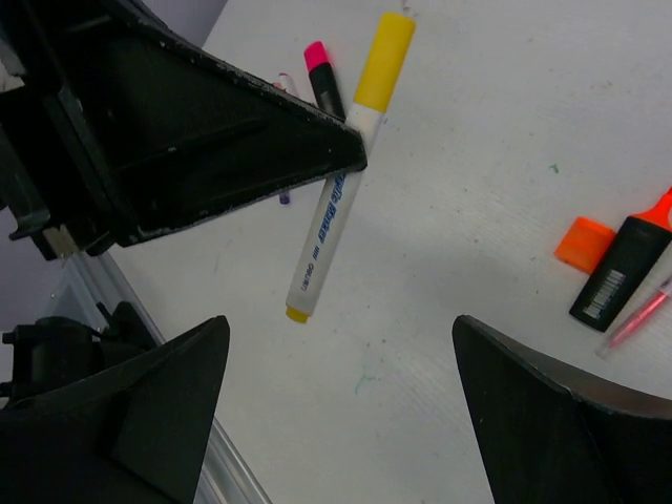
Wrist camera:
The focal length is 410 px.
To move the highlighter at x=643, y=238 farther from the frame's centre, would a right or left pan of the camera help?
a) left b) right
Answer: a)
Suppose the cap at x=582, y=249 is slid to the left in the camera's view while the gripper stays still. Relative to the gripper, is the cap at x=582, y=249 moving away from it or toward it?
a) away from it b) toward it
Answer: b)
Would a person facing the camera need to reach to their right to get the cap at x=582, y=249?
a) no b) yes
Answer: a)
